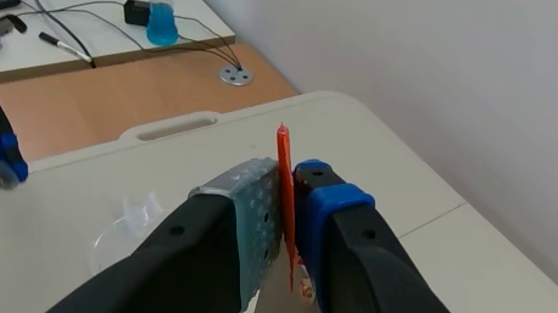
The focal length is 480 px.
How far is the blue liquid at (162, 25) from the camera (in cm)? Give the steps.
True size ≈ 9.0 cm
Edge pixels: (162, 4), (162, 45)
Size in pixels = 45 - 4 = 41 px
Depth = focal length · true size / size in pixels = 480 · 9.0 / 41 = 105.4 cm
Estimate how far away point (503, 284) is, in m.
0.542
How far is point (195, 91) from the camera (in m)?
1.002
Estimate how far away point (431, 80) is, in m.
0.781
